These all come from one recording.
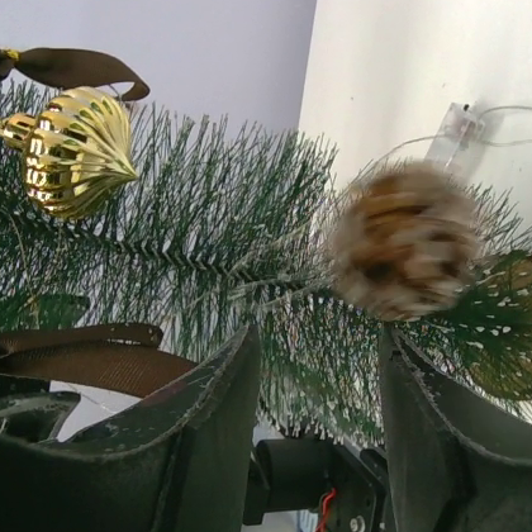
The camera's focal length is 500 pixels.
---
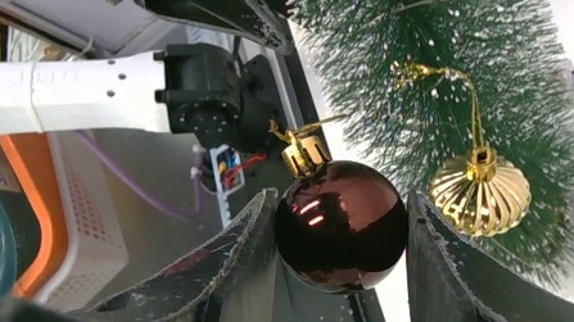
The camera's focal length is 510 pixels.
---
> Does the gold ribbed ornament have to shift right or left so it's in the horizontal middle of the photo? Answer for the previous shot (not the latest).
Right.
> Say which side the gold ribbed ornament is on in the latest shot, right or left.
Right.
